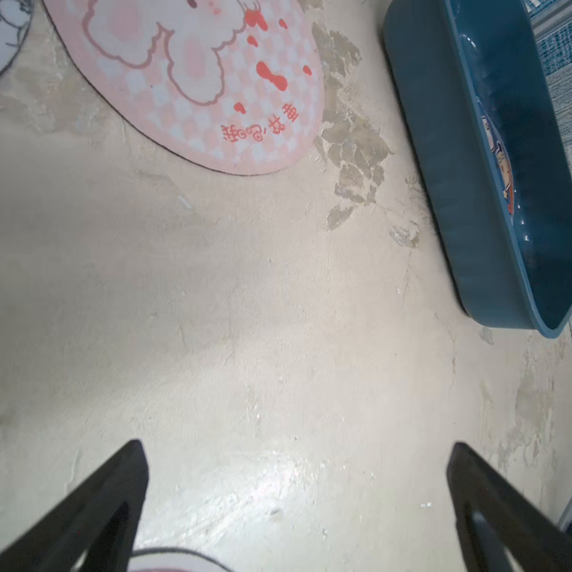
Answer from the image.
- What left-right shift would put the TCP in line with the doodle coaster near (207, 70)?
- Left by 2.3 inches.
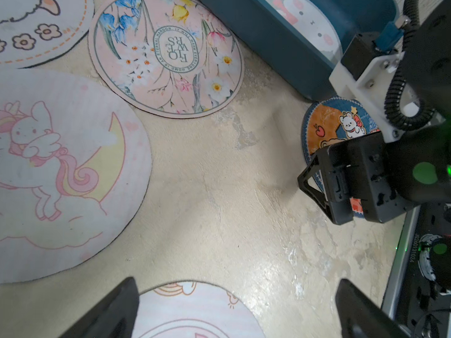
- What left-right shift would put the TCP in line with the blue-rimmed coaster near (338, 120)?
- Right by 5.6 inches.
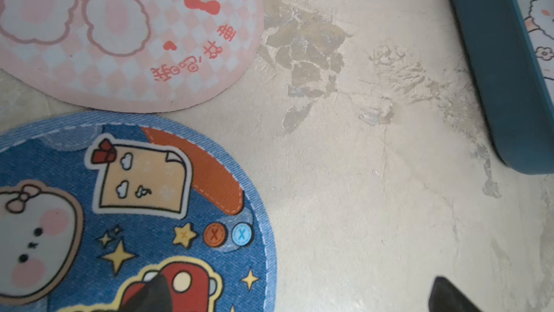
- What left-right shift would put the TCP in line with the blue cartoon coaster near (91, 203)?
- Left by 4.4 inches.
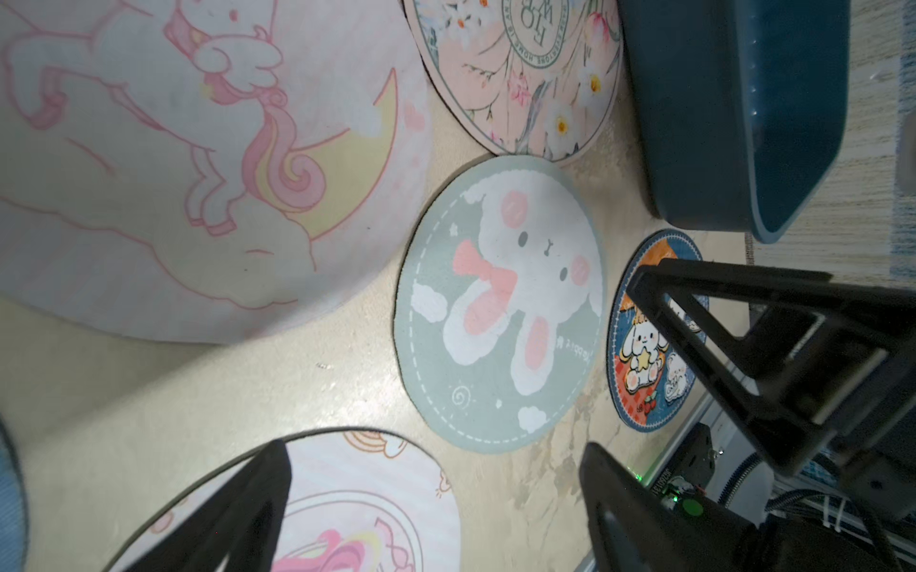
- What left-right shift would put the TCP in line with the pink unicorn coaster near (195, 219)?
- Left by 3.6 inches.
